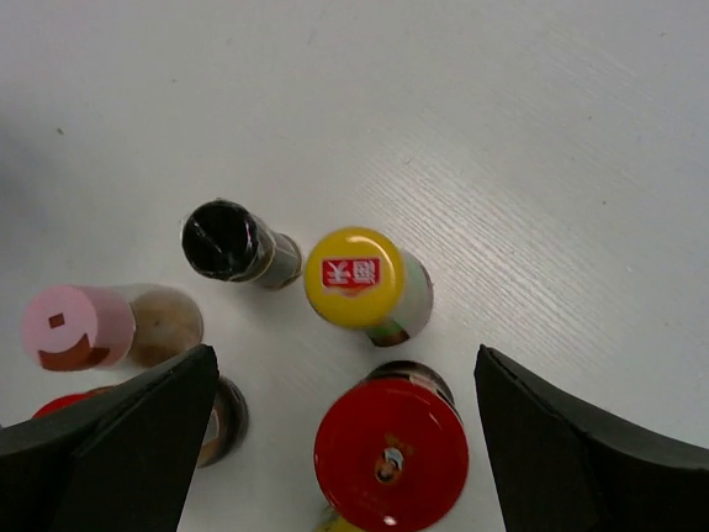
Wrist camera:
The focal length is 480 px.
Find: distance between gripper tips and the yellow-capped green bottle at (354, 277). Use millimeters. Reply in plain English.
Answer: The Euclidean distance from the gripper fingertips to the yellow-capped green bottle at (354, 277) is 25 millimetres.
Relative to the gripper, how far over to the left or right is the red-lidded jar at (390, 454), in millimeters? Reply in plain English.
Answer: The left-right offset of the red-lidded jar at (390, 454) with respect to the end effector is 17 millimetres right.
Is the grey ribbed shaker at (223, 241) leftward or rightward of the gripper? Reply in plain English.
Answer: Aligning the TCP with the grey ribbed shaker at (223, 241) requires a shift to the left.
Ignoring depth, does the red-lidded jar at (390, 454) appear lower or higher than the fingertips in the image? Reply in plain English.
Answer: In the image, the red-lidded jar at (390, 454) appears lower than the fingertips.
